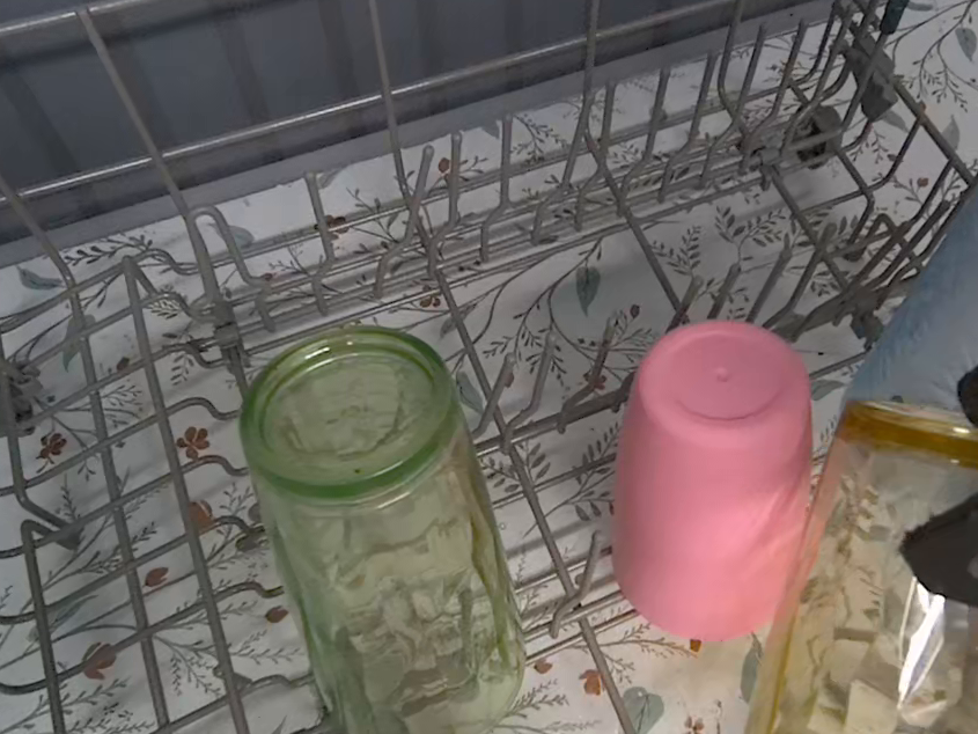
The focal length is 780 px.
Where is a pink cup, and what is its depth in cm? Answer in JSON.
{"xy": [717, 424], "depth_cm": 25.3}
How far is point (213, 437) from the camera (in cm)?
40.7
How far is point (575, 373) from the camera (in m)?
0.43
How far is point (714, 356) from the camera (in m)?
0.27
